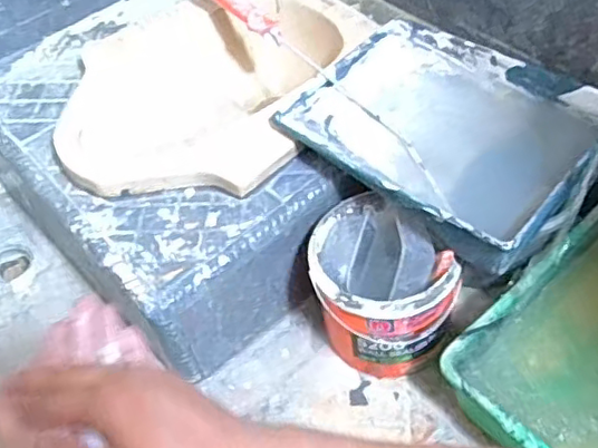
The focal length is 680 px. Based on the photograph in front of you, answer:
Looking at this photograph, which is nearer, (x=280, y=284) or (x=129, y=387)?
(x=129, y=387)

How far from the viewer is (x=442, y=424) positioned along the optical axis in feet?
2.870

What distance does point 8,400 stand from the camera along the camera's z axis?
1.398 ft

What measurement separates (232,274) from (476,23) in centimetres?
52.5

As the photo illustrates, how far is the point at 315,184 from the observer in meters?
0.895

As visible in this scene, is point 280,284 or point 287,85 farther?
point 287,85

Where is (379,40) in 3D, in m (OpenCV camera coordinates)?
(0.118, -0.269, 0.982)

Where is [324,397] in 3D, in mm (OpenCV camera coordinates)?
(34, 234, 915)

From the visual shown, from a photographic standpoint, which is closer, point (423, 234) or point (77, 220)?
point (423, 234)

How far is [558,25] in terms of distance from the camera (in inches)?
34.98

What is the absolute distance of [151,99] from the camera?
3.408 ft

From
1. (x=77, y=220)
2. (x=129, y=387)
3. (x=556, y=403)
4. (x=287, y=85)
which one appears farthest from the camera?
(x=287, y=85)

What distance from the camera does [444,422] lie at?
2.872ft

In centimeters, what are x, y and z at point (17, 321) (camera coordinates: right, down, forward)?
(-42.7, 14.8, 104.0)

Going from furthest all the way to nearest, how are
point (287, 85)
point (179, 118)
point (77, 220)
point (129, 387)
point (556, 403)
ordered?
point (287, 85), point (179, 118), point (77, 220), point (556, 403), point (129, 387)

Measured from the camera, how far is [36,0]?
1119mm

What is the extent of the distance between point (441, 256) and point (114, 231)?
41.5cm

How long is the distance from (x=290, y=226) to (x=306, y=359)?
0.202m

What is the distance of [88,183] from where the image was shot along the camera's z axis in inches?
35.29

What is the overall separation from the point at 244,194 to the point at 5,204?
537mm

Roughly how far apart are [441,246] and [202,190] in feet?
1.054

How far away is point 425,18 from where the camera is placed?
3.524 feet

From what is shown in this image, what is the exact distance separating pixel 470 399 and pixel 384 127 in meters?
0.350
